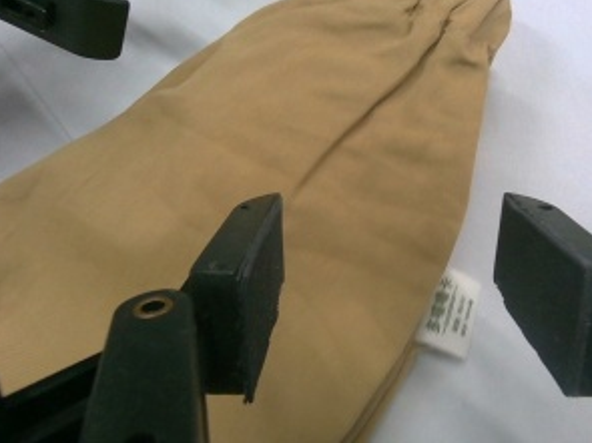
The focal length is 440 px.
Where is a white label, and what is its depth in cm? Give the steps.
Position in the image: (450, 315)
Endpoints: (438, 351), (471, 278)
Size in pixels = sqrt((471 - 438)^2 + (351 - 278)^2) = 80 px
Real size: about 2.6 cm
Depth = focal length * real size / size in pixels = 440 * 2.6 / 80 = 14.3 cm
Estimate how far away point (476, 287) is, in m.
0.142
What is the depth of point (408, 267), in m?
0.147
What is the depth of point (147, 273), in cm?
14.0
